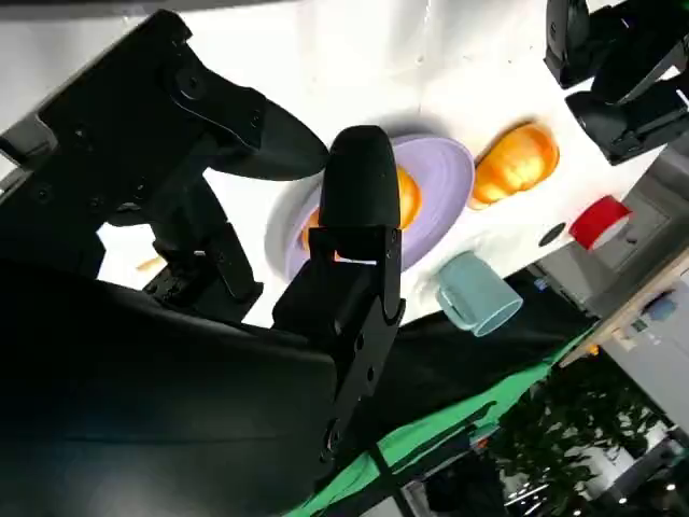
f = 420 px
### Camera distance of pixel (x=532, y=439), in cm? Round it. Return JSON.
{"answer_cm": 387}

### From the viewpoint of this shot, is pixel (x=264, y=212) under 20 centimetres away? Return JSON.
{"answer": false}

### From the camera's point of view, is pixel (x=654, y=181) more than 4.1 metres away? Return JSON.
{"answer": false}

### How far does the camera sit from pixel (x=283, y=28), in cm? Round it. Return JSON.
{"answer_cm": 22}

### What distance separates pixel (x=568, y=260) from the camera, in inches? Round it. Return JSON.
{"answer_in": 85}

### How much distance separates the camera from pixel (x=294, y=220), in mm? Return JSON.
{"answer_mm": 337}

